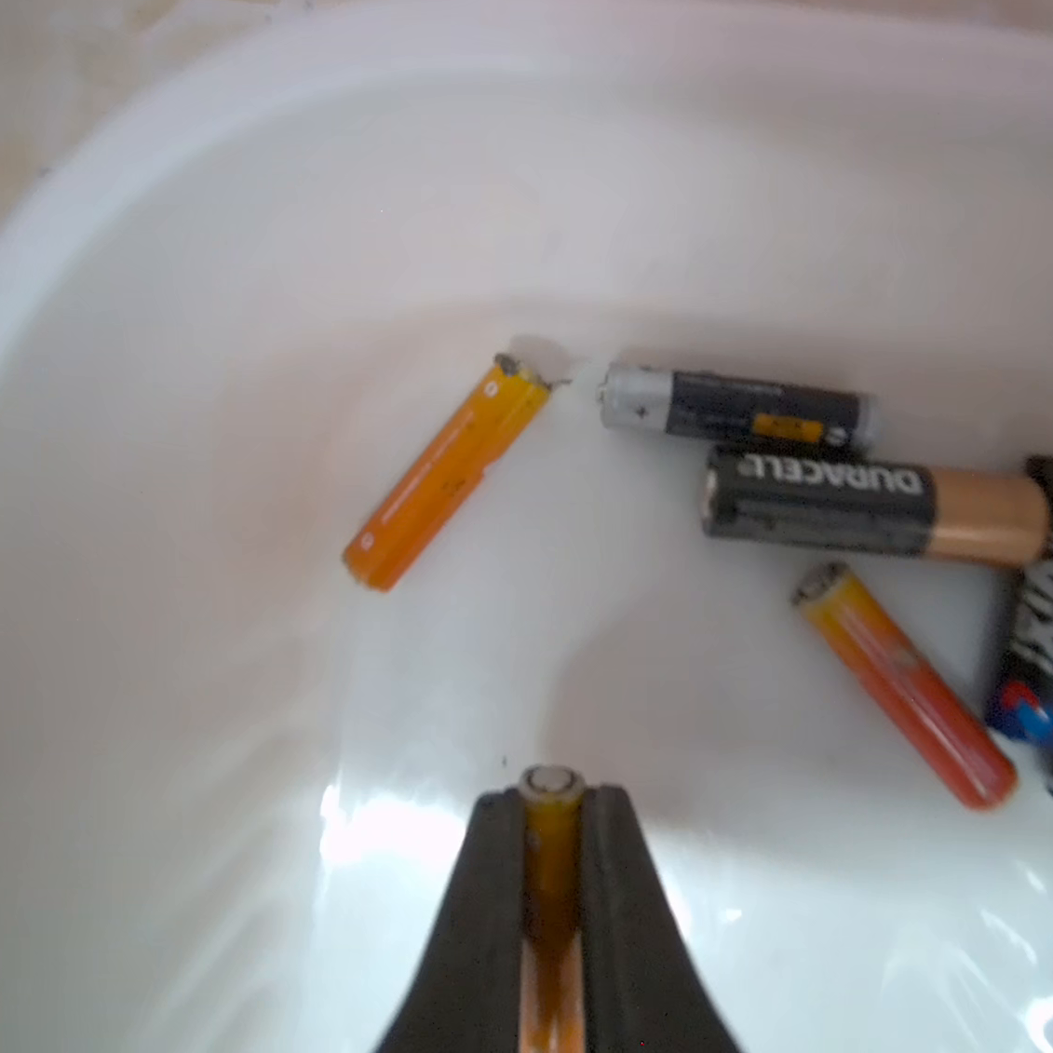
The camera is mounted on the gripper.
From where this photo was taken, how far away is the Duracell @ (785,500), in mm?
95 millimeters.
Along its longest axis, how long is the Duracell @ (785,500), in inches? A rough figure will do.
2 inches.
